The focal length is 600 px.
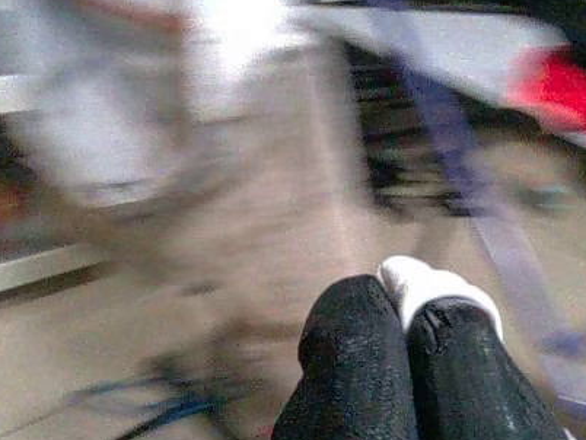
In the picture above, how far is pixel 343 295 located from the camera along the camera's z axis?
3.26 inches

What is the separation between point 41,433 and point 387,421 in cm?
102.5

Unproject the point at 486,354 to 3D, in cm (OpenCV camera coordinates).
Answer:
(2.3, 1.6, 6.8)

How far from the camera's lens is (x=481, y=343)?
7.1 centimetres

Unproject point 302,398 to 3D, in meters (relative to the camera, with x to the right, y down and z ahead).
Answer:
(0.001, 0.021, 0.067)

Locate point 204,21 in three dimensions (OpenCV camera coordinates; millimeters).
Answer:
(-85, -192, 597)

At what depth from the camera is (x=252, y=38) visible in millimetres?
583

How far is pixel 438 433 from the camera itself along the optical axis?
0.205 ft

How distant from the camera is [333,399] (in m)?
0.063

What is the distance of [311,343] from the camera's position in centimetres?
7.5

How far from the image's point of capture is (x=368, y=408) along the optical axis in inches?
2.42

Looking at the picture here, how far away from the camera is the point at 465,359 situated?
0.068 meters

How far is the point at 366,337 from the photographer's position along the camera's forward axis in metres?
0.071
